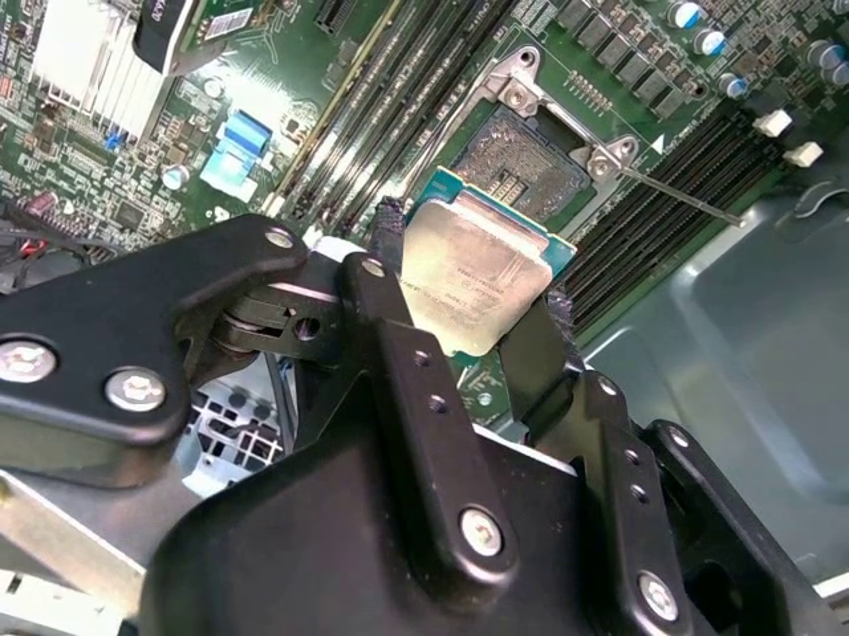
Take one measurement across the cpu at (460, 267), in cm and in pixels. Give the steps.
Actual size: about 4.2 cm
Edge pixels: (404, 233), (527, 309)
Apparent size = sqrt((527 - 404)^2 + (309 - 233)^2) = 145 px
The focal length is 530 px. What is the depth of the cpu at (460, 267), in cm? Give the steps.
Distance from the camera = focal length * actual size / apparent size = 530 * 4.2 / 145 = 15.4 cm
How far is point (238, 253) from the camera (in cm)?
9.4
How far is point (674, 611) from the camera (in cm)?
6.6
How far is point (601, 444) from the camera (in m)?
0.095
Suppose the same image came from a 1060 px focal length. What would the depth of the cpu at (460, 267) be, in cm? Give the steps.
Distance from the camera = focal length * actual size / apparent size = 1060 * 4.2 / 145 = 30.7 cm
